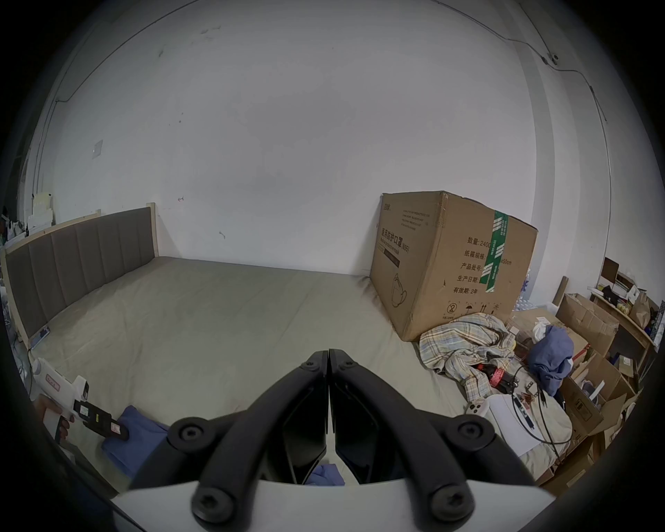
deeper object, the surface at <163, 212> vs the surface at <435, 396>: The surface at <163, 212>
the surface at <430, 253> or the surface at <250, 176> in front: The surface at <430, 253>
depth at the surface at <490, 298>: 572 mm
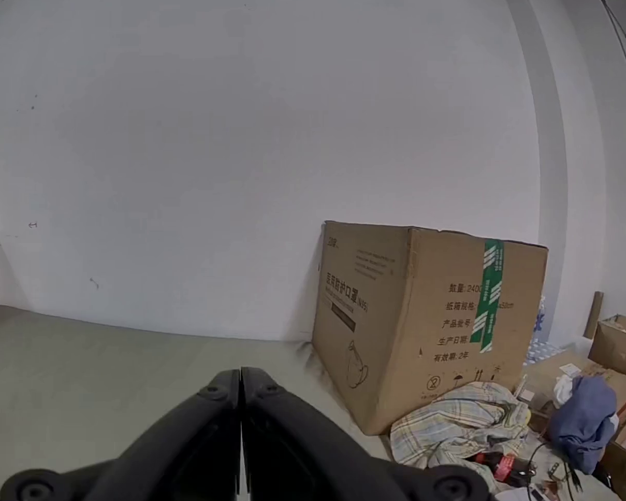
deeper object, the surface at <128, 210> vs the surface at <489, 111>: The surface at <489, 111>
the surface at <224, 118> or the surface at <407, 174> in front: The surface at <224, 118>
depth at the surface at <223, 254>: 1084 mm
